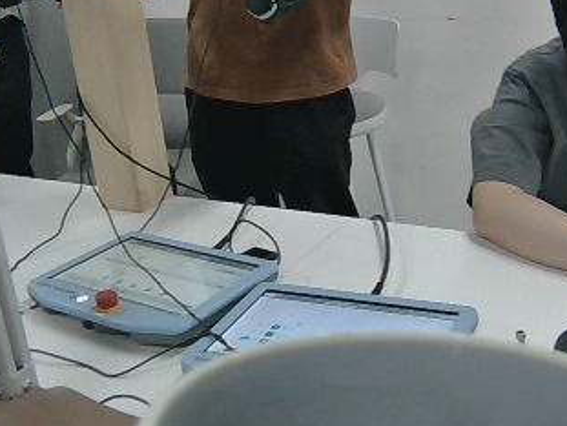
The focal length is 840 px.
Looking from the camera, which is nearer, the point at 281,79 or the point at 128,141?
the point at 128,141

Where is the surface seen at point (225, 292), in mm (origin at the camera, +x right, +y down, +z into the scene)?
(-76, 104, 1107)

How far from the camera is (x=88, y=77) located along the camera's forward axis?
4.790 ft

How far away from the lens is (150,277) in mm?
1179

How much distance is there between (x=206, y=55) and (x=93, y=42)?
363 millimetres

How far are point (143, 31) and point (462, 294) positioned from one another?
725 millimetres

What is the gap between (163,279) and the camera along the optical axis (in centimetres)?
116.9

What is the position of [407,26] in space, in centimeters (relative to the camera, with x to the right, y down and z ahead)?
(37.3, -56.2, 251.6)

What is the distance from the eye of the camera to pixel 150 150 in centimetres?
151.3

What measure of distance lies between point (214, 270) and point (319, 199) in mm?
680

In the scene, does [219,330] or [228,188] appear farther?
[228,188]

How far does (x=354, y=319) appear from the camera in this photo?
1.014 m

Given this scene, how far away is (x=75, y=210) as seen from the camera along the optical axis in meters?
1.546

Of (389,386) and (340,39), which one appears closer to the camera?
(389,386)

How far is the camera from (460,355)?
144 millimetres

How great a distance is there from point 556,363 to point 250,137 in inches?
65.54

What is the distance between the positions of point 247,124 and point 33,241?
53.7cm

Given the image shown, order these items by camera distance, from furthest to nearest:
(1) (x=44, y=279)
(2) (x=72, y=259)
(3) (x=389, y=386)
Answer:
(2) (x=72, y=259) → (1) (x=44, y=279) → (3) (x=389, y=386)

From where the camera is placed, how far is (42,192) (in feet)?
5.480

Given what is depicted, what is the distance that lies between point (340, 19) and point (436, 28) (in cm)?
80.9

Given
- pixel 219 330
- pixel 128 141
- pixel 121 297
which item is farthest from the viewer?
pixel 128 141

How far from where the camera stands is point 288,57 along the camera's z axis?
1706 mm

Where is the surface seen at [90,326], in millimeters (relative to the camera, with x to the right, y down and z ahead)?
(-249, 147, 1107)
